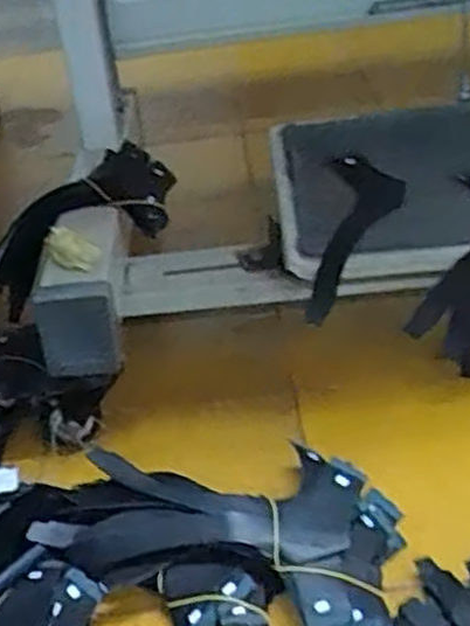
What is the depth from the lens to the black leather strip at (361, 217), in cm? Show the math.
Edges: (349, 153), (321, 323)
Real span parallel to the image plane ≈ 14.0 cm
Span in the image = √((349 − 321)² + (323 − 153)²) = 172 px
Focal length ≈ 850 px
Depth = focal length × real span / span in the image = 850 × 14.0 / 172 = 69.2 cm
